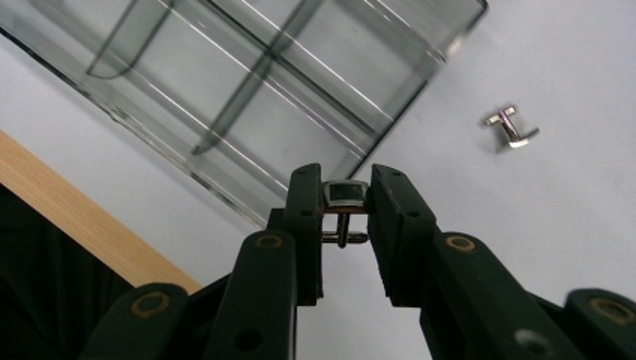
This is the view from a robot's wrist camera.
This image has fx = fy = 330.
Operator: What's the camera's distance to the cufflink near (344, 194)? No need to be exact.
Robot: 10 cm
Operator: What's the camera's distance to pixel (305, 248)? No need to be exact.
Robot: 7 cm
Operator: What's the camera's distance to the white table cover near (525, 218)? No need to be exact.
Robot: 18 cm
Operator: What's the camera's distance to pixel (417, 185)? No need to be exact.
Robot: 17 cm
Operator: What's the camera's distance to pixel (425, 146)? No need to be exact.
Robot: 17 cm
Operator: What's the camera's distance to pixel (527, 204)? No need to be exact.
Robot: 18 cm
